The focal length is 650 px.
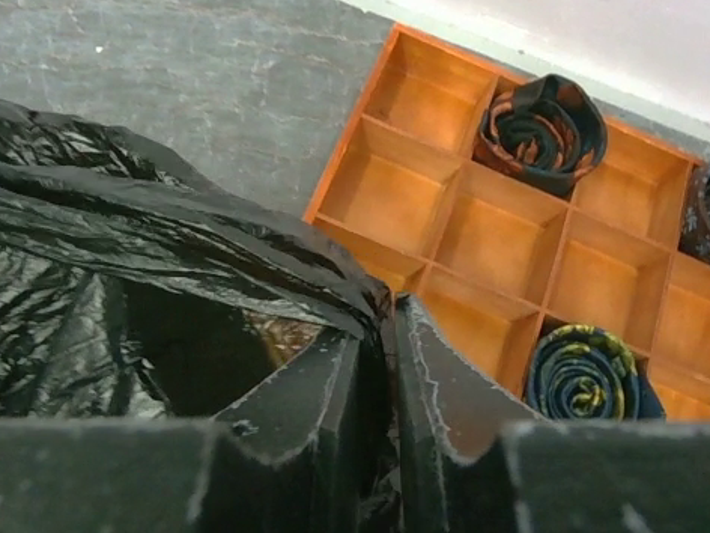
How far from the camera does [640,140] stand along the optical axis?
495 mm

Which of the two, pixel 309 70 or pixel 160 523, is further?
pixel 309 70

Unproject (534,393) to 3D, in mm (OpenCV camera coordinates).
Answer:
(114, 80, 412)

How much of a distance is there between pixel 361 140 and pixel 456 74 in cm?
9.9

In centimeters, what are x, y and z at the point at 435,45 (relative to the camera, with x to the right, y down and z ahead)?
(6.2, -16.9, 48.8)

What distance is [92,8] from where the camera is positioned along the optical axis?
50.1 cm

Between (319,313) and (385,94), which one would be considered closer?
(319,313)

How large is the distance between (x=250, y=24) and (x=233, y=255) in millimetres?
437

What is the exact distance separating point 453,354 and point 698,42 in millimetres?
517

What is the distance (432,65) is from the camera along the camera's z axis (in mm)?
503

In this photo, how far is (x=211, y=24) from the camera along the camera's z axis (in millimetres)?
513

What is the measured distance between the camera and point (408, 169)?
494 mm

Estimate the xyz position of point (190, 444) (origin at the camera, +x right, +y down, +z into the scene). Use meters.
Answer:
(-0.009, 0.010, 0.037)

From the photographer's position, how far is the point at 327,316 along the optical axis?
0.417 ft

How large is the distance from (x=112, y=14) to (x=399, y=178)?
256 millimetres

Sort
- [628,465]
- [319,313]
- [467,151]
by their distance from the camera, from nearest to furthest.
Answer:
[628,465] → [319,313] → [467,151]

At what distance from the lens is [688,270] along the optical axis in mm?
476

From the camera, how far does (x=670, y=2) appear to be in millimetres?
478

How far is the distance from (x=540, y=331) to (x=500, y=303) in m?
0.03

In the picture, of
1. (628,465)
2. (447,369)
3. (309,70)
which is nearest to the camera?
(628,465)

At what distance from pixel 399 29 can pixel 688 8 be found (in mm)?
224

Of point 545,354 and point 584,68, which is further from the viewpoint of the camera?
point 584,68

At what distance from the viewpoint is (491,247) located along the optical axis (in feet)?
1.61
